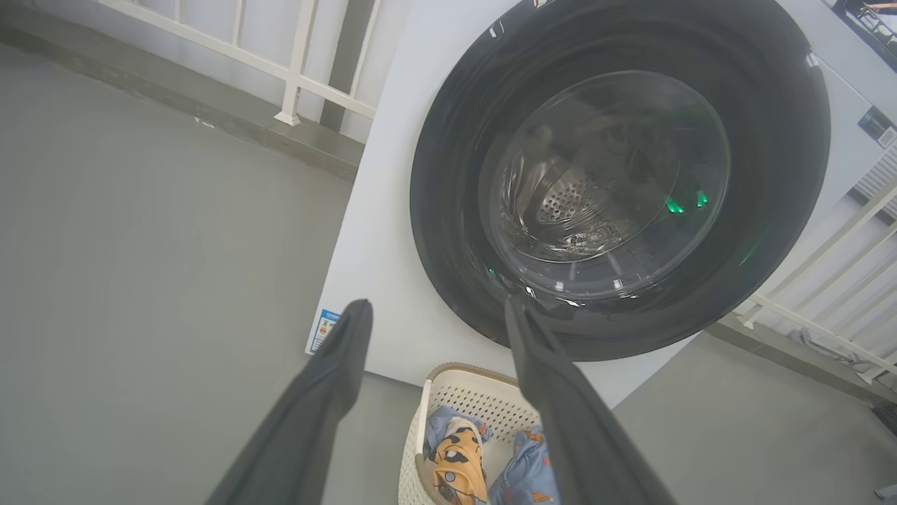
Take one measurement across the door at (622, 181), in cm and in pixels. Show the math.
Actual size ≈ 47.3 cm
Endpoints: (410, 181), (823, 181)
Apparent size = 823 − 410 = 413 px
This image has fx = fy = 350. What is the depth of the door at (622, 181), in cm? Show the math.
Distance from the camera = focal length × actual size / apparent size = 350 × 47.3 / 413 = 40.1 cm
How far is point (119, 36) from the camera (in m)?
1.165
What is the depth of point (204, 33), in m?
1.108
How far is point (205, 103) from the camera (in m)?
1.110
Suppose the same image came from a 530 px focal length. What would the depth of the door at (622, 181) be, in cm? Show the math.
Distance from the camera = focal length × actual size / apparent size = 530 × 47.3 / 413 = 60.7 cm
